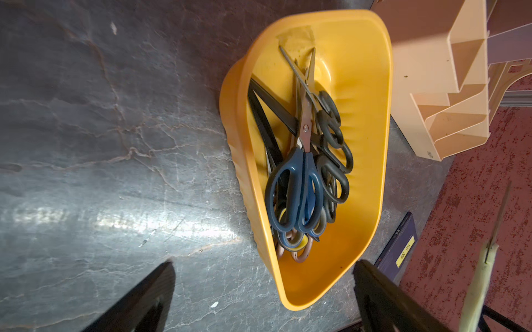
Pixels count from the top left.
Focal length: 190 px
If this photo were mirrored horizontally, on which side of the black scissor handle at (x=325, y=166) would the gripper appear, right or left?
right
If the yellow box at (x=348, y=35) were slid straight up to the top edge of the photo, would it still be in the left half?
no
